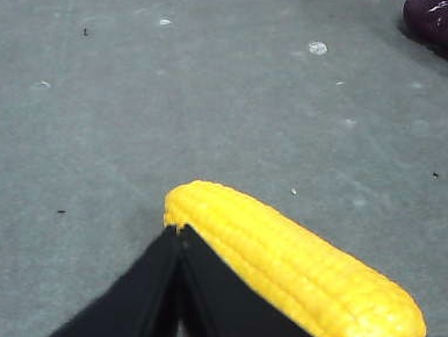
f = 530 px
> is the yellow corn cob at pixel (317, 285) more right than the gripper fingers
Yep.
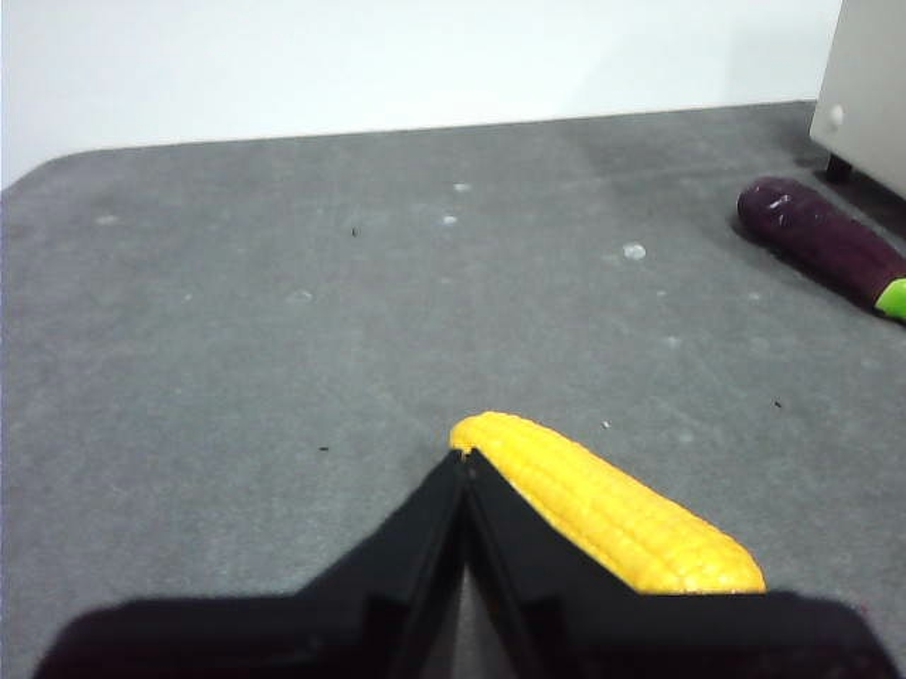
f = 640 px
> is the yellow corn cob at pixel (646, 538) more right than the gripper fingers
Yep.
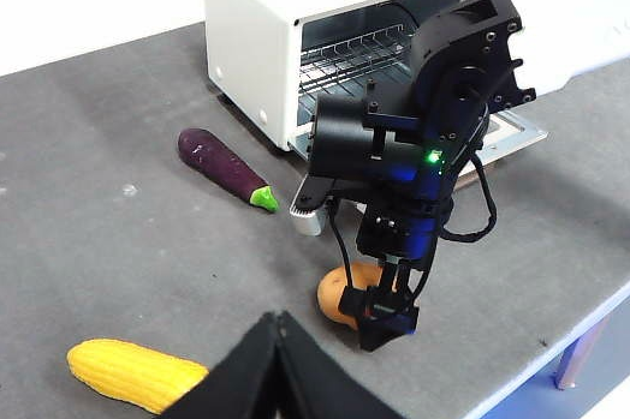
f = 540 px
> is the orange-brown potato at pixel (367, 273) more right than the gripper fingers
Yep.
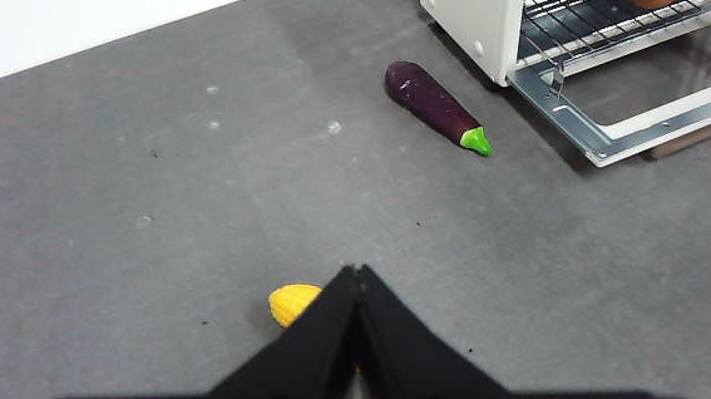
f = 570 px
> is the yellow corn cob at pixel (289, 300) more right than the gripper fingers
Nope.
